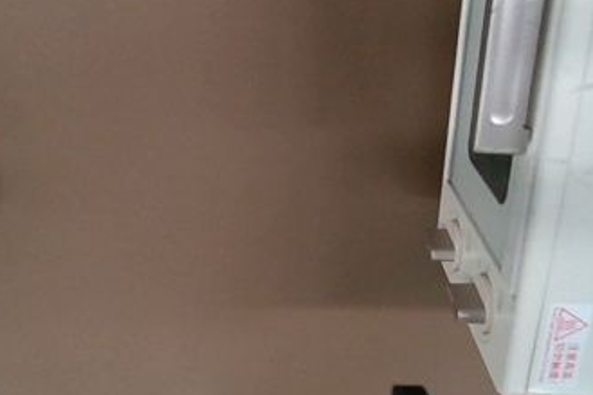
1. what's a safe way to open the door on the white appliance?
grip the silvery bar on the door and pull gently, keeping off the other surfaces in case they're hot.
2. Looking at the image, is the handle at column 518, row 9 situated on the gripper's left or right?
right
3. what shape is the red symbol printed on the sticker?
it's a triangle.
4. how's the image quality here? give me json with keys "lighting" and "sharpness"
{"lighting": "dim with soft shadows", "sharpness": "a bit soft and grainy"}
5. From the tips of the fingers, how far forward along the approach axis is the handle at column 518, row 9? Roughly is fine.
19 centimeters
